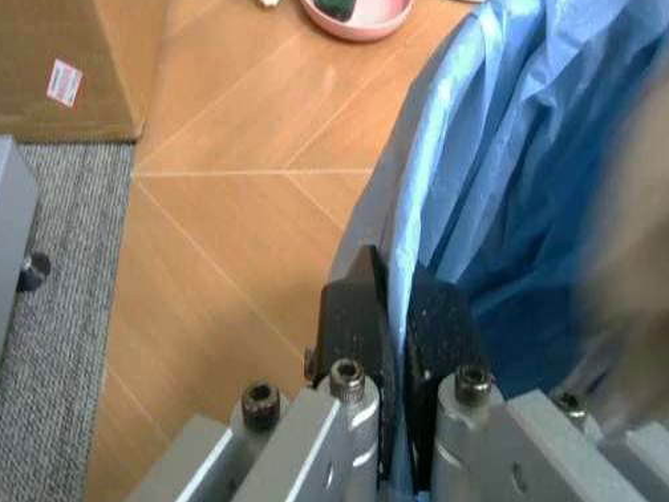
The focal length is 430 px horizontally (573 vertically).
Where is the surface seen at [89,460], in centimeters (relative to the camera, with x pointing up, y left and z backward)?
(-15.6, 24.3, -42.7)

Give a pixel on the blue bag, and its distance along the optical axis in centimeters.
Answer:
(526, 124), 16.5 centimeters

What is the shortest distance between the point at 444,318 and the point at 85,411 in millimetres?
459

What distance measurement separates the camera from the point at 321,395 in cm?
8.2

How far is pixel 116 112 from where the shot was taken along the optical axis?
1.853ft

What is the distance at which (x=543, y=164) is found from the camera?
181 mm

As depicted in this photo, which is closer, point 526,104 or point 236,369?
point 526,104

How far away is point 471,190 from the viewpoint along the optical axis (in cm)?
17.2

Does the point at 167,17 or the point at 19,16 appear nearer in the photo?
the point at 19,16

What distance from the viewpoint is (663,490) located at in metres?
0.064

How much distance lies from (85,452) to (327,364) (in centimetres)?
43.9

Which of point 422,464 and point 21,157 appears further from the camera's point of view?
point 21,157

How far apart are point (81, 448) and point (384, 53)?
610mm

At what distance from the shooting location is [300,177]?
0.605 meters

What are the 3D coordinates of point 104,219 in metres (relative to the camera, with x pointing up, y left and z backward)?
(0.029, 0.289, -0.549)

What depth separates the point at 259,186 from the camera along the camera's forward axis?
0.592m

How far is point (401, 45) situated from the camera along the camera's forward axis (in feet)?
2.481

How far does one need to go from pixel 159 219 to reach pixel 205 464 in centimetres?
52.4
